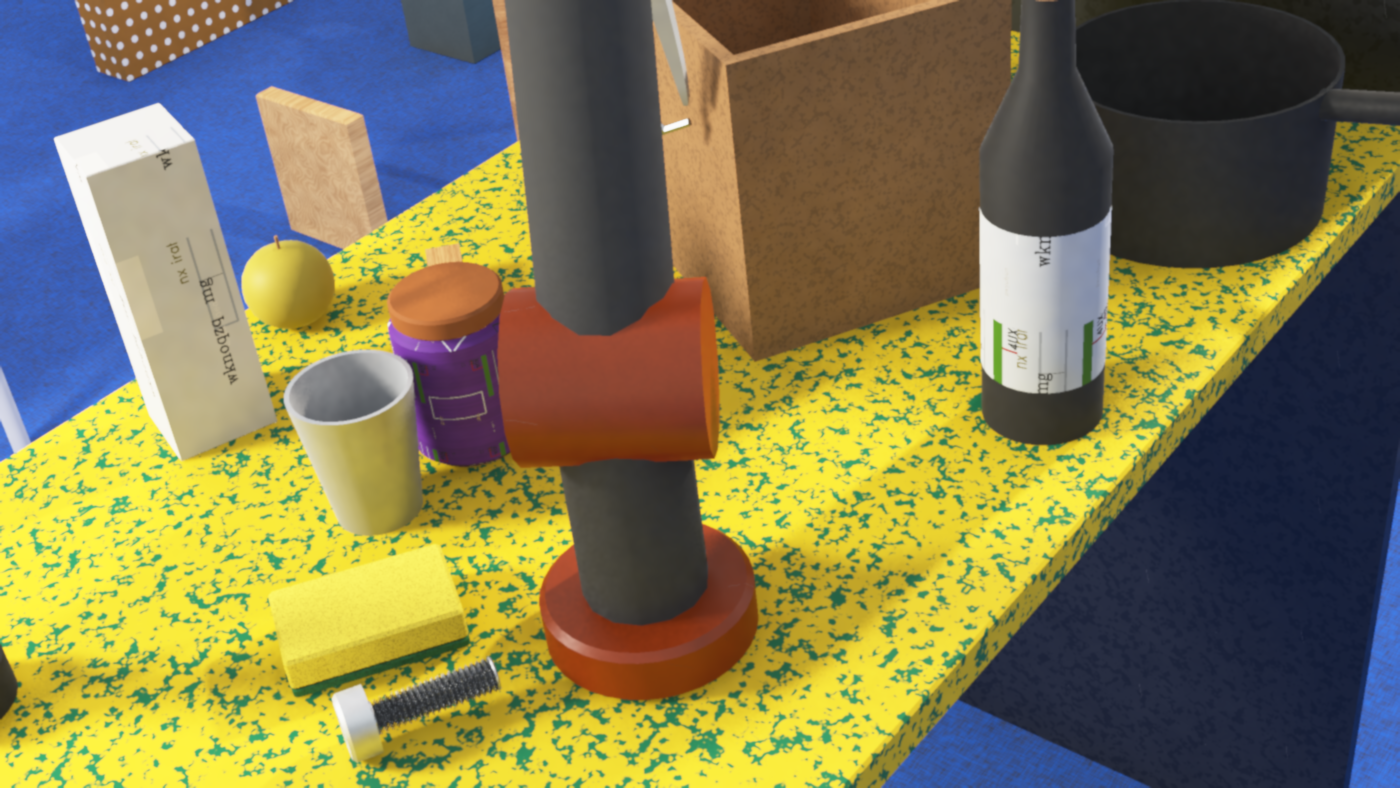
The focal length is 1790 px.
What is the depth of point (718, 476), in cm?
111.4
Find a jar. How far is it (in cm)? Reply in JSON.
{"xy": [452, 359], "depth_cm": 109.2}
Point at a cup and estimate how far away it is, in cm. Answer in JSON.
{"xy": [362, 449], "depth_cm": 105.2}
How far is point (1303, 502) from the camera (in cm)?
166.2
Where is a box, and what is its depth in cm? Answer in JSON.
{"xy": [168, 277], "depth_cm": 111.8}
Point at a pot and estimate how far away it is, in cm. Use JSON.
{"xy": [1217, 166], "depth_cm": 120.1}
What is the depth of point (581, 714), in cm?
95.8
